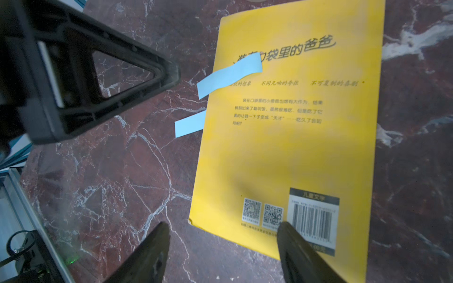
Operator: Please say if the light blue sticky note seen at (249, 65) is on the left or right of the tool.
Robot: Confirmed: right.
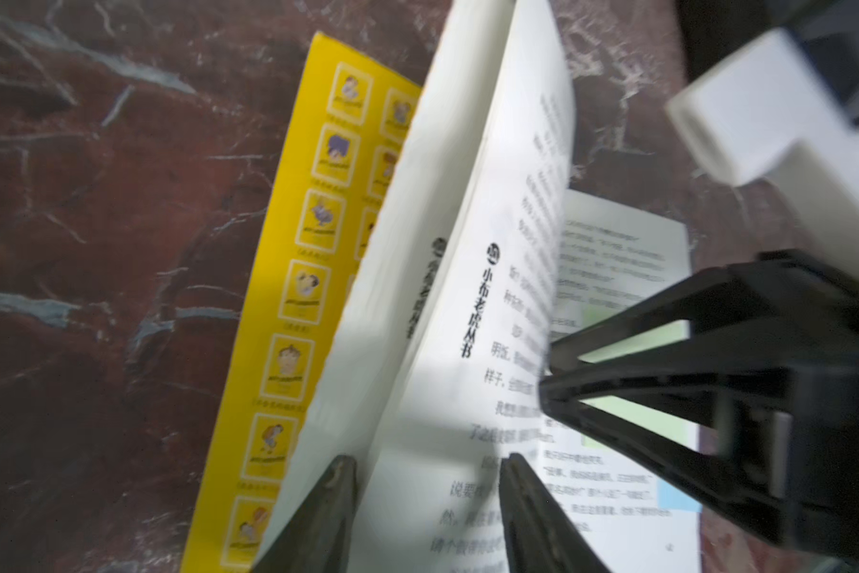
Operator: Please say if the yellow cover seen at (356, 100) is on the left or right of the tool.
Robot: Confirmed: left.
